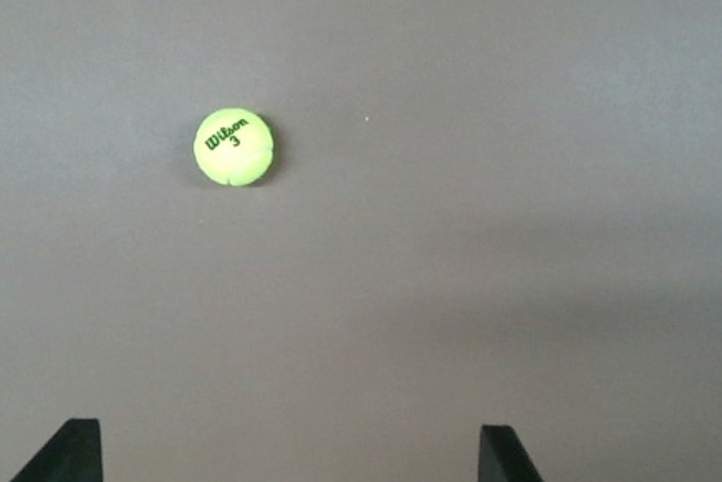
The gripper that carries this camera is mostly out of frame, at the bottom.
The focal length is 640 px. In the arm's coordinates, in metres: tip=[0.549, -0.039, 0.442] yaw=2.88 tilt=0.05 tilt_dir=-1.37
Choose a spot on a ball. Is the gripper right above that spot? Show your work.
Ball: at (232, 144)
Going straight down, the gripper lands at: (331, 260)
Error right in the image ≈ -0.079 m
Error up in the image ≈ 0.107 m
Image right, in the arm's axes = (cos(yaw), sin(yaw)) = (cos(2.88), sin(2.88)) = (-0.966, 0.259)
Image up, in the arm's axes = (-sin(yaw), cos(yaw)) = (-0.259, -0.966)
Move = error right × image right + error up × image up = -0.079 × (-0.966, 0.259) + 0.107 × (-0.259, -0.966) = (0.049, -0.124) m
Goal = tip + move = (0.549, -0.039) + (0.049, -0.124) = (0.598, -0.163) m
Length of the move = √(0.049² + (-0.124)²) = 0.133 m
Lined up (within 0.02 m)? 0.133 ≥ 0.02, so no
